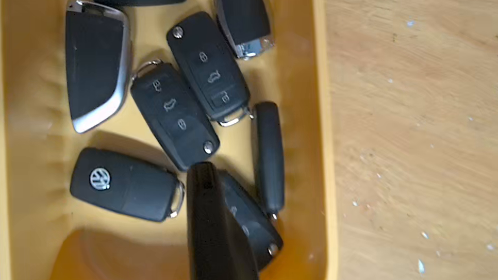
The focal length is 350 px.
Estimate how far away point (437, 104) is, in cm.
25.5
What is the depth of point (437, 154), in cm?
25.4
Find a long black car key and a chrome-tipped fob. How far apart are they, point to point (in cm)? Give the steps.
Long black car key: pixel (116, 182), depth: about 21.7 cm
Chrome-tipped fob: pixel (99, 46), depth: about 21.8 cm
Difference in the image plane: about 8.0 cm
Depth difference = 21.8 - 21.7 = 0.1 cm
Distance = sqrt(difference in the image plane^2 + depth difference^2) = sqrt(8.0^2 + 0.1^2) = 8.0 cm
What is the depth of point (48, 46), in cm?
21.2
